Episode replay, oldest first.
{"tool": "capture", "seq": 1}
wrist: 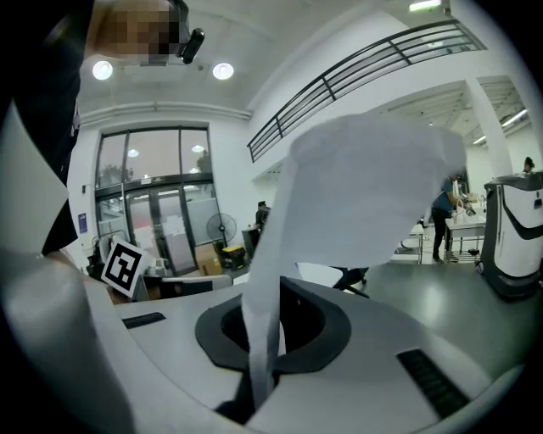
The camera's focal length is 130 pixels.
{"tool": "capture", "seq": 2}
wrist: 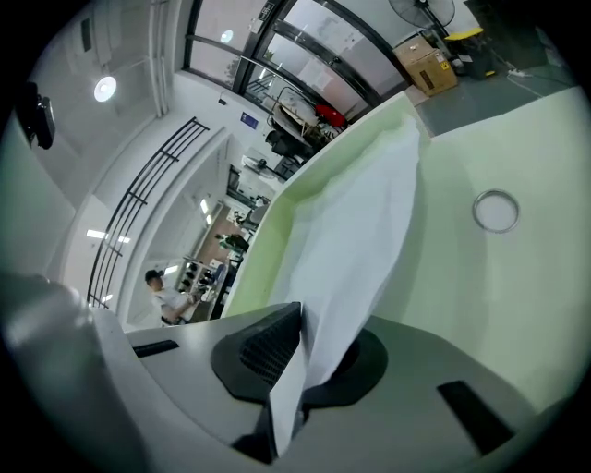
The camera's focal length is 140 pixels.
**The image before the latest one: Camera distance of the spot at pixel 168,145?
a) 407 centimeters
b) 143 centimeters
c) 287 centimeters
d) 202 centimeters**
c)

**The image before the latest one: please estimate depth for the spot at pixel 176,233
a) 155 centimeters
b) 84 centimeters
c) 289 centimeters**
c)

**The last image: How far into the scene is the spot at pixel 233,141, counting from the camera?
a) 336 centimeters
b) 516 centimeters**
a)

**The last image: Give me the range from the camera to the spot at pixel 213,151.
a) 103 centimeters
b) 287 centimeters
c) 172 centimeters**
b)

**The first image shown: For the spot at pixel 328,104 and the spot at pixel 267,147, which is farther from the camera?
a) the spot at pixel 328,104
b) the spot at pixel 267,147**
b)

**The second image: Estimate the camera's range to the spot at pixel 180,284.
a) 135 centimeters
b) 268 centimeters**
b)

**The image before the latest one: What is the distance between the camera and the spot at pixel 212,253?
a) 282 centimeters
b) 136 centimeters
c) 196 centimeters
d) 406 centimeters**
a)

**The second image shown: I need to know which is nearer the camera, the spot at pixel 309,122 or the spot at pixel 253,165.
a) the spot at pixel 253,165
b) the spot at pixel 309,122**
b)

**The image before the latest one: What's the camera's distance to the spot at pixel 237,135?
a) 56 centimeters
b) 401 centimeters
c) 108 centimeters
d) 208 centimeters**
b)

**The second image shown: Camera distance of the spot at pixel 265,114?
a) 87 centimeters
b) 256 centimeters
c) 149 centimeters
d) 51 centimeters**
b)

